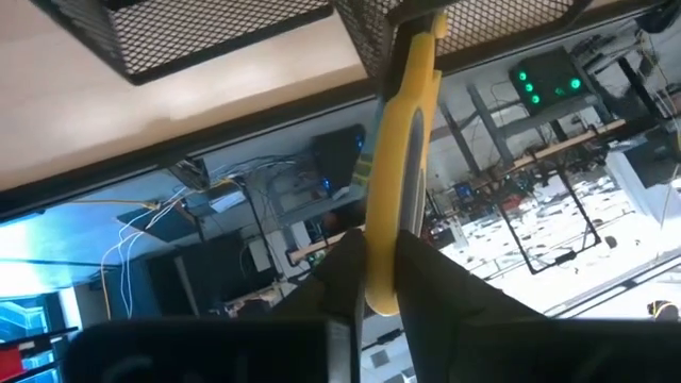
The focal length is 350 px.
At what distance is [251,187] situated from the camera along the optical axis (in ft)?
10.779

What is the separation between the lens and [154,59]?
16.0 cm

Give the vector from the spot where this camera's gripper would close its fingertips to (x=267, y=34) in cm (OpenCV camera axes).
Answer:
(-4.5, -9.4, 5.7)

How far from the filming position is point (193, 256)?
4001mm

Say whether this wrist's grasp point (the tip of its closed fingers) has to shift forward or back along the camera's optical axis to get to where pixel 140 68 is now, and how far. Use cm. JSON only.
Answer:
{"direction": "forward", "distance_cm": 4.9}

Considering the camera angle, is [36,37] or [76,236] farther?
[76,236]

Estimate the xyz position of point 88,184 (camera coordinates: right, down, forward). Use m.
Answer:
(-0.227, -0.006, 0.310)

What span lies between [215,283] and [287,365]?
415.7 cm

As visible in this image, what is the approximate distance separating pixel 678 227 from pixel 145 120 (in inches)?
180.42

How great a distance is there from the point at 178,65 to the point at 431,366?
0.529 feet

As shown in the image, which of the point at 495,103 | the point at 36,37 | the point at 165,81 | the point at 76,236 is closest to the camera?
the point at 36,37

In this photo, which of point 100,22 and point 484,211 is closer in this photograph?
point 100,22

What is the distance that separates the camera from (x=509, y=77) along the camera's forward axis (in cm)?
302.9

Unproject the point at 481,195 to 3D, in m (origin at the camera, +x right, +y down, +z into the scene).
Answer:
(1.508, 0.047, 3.649)

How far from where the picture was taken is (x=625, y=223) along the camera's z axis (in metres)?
3.430

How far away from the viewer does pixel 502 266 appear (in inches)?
144.09

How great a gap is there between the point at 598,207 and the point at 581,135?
804mm

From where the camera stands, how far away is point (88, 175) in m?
0.309

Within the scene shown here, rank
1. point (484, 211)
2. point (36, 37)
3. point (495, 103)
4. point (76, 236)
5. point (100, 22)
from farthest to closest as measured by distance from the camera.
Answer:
point (484, 211)
point (495, 103)
point (76, 236)
point (36, 37)
point (100, 22)

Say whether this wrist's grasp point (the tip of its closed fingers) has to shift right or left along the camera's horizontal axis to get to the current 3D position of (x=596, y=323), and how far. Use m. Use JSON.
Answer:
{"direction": "right", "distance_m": 0.016}

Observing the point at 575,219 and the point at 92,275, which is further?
the point at 92,275

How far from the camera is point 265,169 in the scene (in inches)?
123.02

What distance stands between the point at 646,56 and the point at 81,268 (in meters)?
6.372

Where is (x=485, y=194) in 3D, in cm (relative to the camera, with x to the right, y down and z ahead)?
(154.2, 3.6, 362.2)

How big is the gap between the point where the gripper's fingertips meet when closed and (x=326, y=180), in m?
2.649

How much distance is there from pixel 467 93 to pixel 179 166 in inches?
126.65

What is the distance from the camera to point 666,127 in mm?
3316
